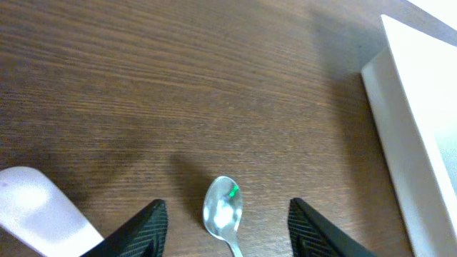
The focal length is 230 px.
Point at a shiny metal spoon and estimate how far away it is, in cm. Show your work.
Location: (223, 204)
Edges: (222, 176), (222, 240)
Size in the image = 240 - 176 = 64 px
Physical size ≈ 3.7 cm
Distance = focal length · physical size / size in the image = 230 · 3.7 / 64 = 13.3 cm
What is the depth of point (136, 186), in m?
0.127
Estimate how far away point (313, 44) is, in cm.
24.2
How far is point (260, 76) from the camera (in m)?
0.193
